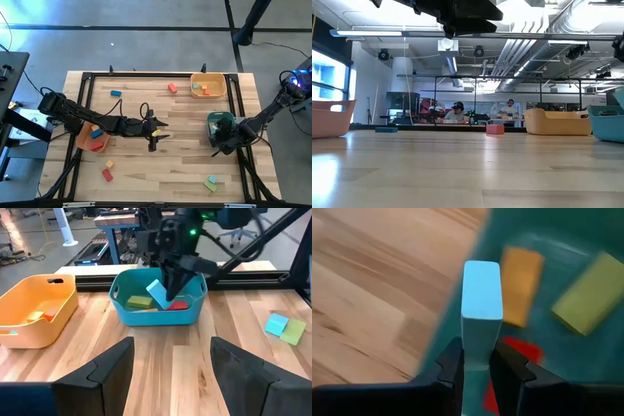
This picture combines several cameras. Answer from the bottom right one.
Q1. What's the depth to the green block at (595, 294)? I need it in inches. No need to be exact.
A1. 6 inches.

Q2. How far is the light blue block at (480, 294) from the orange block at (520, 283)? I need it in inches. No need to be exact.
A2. 4 inches.

